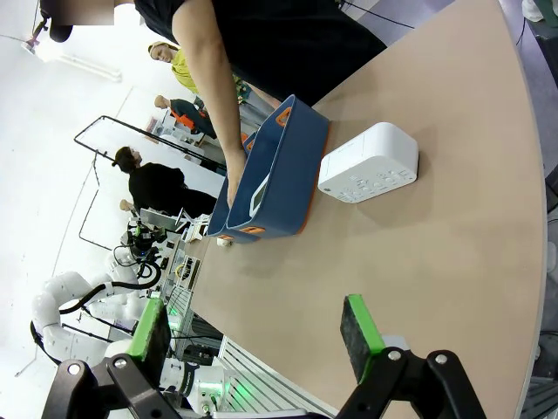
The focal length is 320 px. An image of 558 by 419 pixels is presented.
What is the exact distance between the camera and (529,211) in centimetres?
20.8

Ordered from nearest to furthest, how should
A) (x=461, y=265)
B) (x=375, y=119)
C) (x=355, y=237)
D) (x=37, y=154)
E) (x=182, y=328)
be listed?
(x=461, y=265) < (x=355, y=237) < (x=375, y=119) < (x=182, y=328) < (x=37, y=154)

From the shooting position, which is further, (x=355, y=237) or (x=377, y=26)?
(x=377, y=26)

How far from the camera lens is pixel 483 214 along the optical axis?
9.97 inches

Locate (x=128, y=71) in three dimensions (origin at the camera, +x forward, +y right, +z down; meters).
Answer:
(4.156, -2.340, -2.239)

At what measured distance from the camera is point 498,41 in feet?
0.903

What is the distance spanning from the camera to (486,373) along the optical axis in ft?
0.631

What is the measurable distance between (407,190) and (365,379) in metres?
0.318

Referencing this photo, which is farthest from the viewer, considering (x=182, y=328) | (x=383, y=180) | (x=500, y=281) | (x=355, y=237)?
(x=182, y=328)

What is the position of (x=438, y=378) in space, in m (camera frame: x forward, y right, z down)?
(0.078, 0.048, 0.049)

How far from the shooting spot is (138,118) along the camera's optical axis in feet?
14.620

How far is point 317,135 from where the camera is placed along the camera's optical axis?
59.5 cm

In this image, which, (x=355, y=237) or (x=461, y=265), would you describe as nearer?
(x=461, y=265)

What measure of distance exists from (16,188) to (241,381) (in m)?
4.775

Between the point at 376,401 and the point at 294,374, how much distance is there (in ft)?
1.321

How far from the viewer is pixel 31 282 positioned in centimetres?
360.0

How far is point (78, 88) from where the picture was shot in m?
4.074

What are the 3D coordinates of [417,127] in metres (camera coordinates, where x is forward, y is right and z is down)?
(0.379, 0.182, -0.116)

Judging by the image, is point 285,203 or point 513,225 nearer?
point 513,225

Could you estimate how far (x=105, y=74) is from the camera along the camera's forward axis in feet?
13.620

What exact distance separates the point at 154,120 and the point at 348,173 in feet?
15.963

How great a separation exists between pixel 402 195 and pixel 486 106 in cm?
15.0

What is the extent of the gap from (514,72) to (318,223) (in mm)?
378
